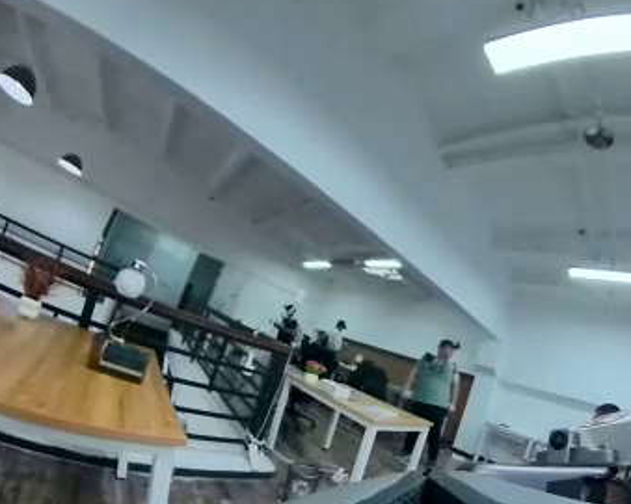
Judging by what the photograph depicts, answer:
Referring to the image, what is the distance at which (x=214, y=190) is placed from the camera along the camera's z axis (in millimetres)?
6372

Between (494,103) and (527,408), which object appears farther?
(527,408)

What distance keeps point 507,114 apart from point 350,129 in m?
1.448

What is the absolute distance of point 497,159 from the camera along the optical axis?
249.8 centimetres

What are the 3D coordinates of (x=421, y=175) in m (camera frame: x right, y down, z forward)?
(1.054, -0.842, 2.873)

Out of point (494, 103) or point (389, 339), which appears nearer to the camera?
point (494, 103)

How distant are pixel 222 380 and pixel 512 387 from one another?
4.130 meters

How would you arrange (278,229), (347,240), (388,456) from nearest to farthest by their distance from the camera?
(388,456)
(347,240)
(278,229)

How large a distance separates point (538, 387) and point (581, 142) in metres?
3.375

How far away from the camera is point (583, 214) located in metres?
2.379

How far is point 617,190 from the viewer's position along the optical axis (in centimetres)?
187.1

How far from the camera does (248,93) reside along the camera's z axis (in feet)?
6.568

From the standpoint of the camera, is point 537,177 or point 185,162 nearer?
point 537,177

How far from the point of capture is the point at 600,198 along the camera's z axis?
207.1 cm

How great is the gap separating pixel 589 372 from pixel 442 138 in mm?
3751

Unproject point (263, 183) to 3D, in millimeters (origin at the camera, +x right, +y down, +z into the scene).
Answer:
(-952, -1243, 5460)

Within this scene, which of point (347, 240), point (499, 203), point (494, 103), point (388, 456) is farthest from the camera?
point (347, 240)

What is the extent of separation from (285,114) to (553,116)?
223.7 centimetres

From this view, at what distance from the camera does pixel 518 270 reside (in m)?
3.748

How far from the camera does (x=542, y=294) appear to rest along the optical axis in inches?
139.31

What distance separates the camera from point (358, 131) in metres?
2.479

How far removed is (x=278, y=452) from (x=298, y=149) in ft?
8.294

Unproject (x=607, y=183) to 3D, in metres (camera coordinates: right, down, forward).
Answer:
(2.754, -0.937, 1.900)
